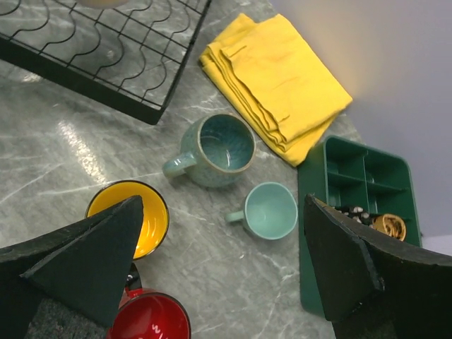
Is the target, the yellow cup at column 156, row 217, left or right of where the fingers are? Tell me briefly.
Left, that's it.
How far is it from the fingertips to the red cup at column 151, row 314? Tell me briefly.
The fingertips are 11.3in from the red cup at column 151, row 314.
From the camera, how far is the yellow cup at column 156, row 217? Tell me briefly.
Roughly 13.0in.
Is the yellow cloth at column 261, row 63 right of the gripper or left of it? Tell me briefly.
Going by the photo, right.
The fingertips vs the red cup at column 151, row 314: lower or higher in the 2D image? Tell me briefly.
In the 2D image, the fingertips appear higher than the red cup at column 151, row 314.
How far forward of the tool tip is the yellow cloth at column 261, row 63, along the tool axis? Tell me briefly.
Around 16.1in forward.
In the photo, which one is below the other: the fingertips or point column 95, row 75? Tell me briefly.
The fingertips appear below point column 95, row 75 in the photo.
